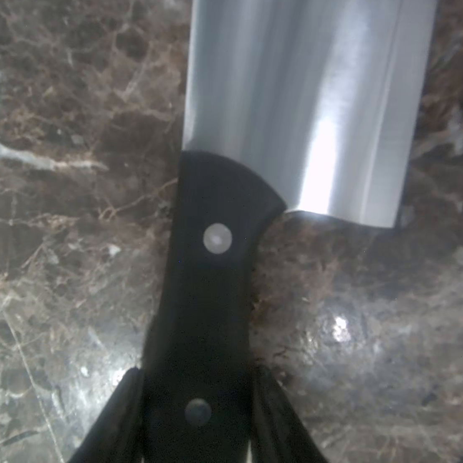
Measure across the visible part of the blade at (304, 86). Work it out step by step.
Real span ≈ 6.7 cm
Edges: (188, 77), (420, 95)
Span in pixels = √((420 - 188)² + (95 - 77)²) = 233 px
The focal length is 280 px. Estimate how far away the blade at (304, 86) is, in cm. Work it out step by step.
Distance from the camera = focal length × real span / span in pixels = 280 × 6.7 / 233 = 8.1 cm
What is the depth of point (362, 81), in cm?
8.1
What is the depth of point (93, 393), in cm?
10.1
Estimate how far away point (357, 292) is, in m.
0.089
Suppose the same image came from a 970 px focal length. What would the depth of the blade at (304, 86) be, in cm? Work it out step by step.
Distance from the camera = focal length × real span / span in pixels = 970 × 6.7 / 233 = 27.9 cm
